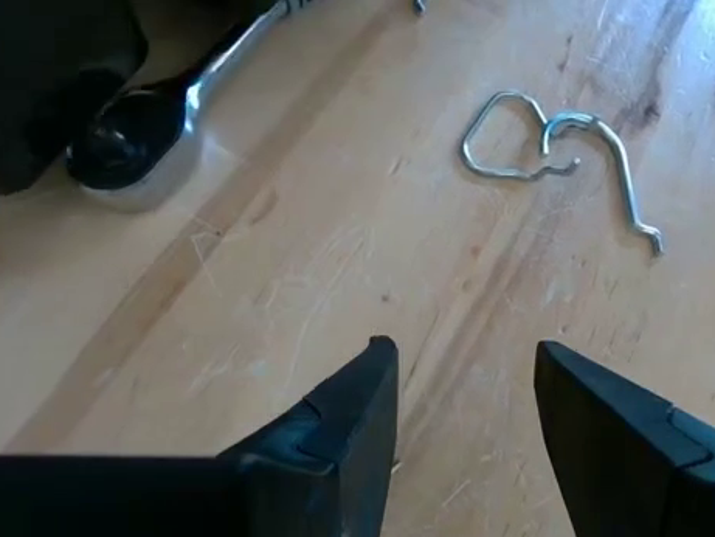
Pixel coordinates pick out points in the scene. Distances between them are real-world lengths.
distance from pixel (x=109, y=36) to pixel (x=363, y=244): 4.5 inches
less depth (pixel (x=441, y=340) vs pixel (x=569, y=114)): pixel (x=441, y=340)
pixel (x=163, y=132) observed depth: 7.6 inches
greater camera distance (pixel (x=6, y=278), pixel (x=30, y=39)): pixel (x=6, y=278)
